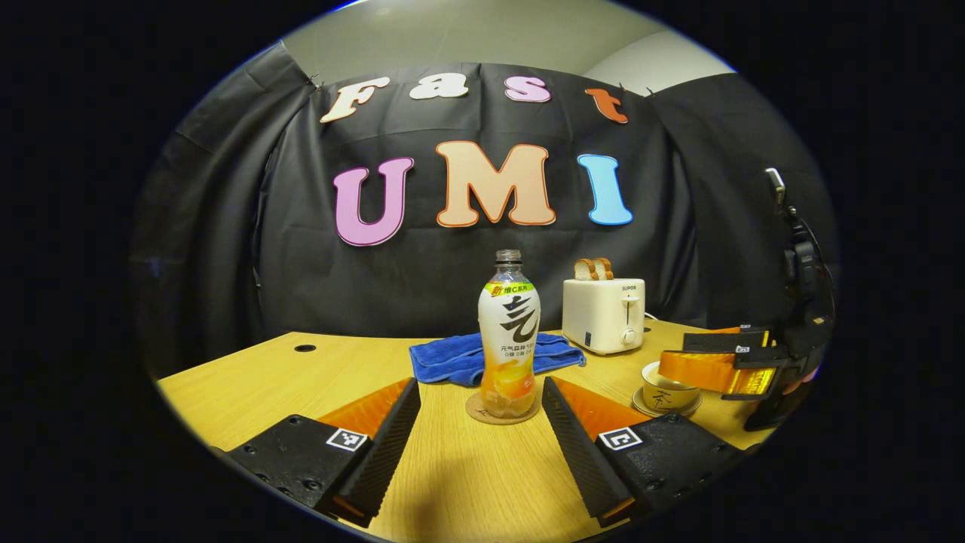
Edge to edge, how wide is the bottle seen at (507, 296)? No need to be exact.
5 cm
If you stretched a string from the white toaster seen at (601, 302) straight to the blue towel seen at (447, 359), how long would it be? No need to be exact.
29 cm
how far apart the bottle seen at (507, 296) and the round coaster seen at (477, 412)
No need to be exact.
17 cm
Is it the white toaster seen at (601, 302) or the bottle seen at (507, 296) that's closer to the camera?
the bottle
